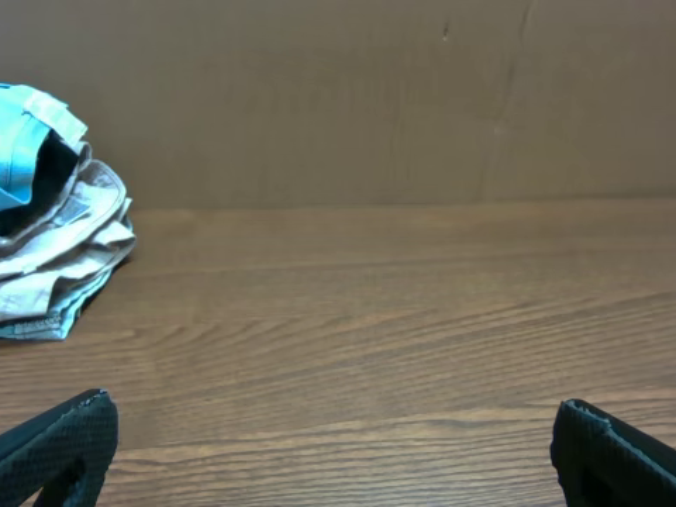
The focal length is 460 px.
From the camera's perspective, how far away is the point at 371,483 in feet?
0.893

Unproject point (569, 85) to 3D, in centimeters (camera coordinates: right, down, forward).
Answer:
(31.1, -22.6, 61.1)

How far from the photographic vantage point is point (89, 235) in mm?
419

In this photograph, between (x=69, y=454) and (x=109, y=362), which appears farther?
(x=109, y=362)

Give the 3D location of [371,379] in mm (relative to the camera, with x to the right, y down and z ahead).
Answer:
(25, 96, 348)

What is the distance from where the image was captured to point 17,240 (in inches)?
14.69

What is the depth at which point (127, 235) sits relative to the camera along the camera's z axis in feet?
1.506

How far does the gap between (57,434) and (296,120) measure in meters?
0.526

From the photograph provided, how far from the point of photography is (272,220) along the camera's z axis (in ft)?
1.919

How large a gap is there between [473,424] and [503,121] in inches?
17.57

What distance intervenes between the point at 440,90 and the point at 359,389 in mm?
407

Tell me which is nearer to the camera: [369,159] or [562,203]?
[369,159]

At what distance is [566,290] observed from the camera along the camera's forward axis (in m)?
0.473

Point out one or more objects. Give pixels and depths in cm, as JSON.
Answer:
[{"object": "brown cardboard wall", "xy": [449, 99], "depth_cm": 58.8}]

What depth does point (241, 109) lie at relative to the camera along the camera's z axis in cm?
54.5

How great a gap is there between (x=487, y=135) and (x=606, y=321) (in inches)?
12.00

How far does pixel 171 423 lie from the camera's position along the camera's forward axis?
0.993 ft

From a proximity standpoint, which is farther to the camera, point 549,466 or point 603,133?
point 603,133
